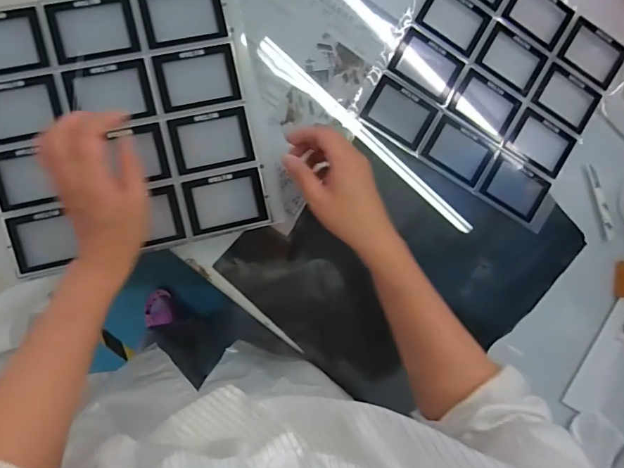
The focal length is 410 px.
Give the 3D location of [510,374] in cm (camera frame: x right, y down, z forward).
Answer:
(18.1, 12.8, 39.2)

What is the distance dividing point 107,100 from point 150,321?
3.086 feet

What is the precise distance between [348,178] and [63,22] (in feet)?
1.094

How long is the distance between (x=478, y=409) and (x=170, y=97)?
0.419 metres

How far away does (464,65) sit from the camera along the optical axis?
1.722ft

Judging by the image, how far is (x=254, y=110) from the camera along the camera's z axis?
0.458m

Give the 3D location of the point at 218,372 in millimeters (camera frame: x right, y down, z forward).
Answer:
(-112, 163, 490)

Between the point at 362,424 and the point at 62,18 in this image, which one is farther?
the point at 62,18

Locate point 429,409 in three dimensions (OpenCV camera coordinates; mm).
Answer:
(112, 168, 409)

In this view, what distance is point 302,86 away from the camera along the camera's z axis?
0.499 meters

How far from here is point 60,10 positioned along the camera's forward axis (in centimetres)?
40.1

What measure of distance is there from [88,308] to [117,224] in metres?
0.076

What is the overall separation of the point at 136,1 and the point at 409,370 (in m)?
0.474

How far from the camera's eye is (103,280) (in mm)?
355

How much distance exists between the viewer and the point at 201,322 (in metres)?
1.207

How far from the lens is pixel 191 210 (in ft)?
1.472

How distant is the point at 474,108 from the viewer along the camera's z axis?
53.2 centimetres

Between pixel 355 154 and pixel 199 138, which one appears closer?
pixel 355 154

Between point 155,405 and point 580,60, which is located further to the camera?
point 580,60

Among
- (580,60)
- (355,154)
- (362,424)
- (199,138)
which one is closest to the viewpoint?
(362,424)

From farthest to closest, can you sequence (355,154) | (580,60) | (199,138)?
(580,60)
(199,138)
(355,154)

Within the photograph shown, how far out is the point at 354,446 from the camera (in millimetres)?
281

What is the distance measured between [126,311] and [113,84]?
944mm
